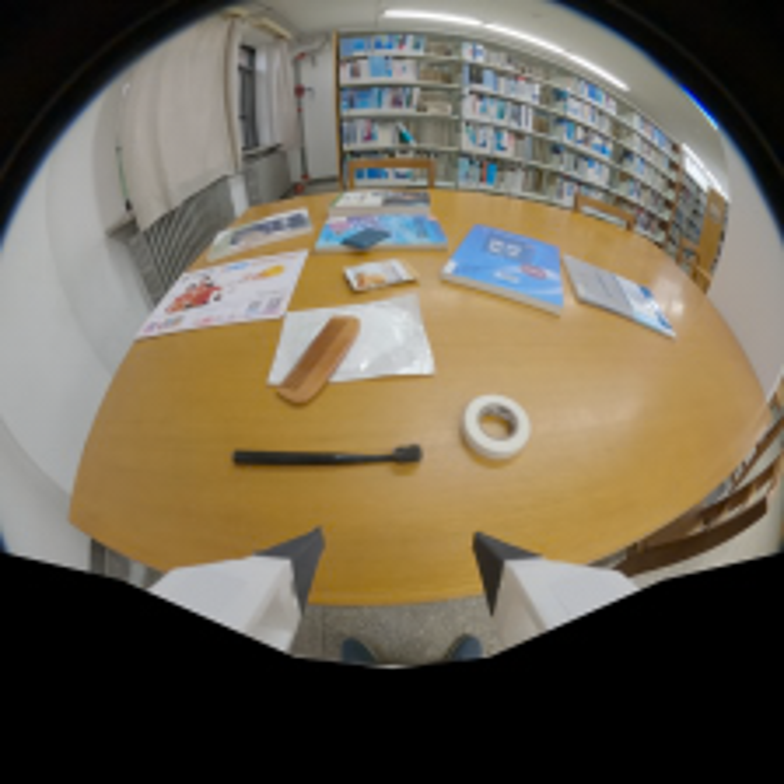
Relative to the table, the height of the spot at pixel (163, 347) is 0 inches.
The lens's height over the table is 10 inches.
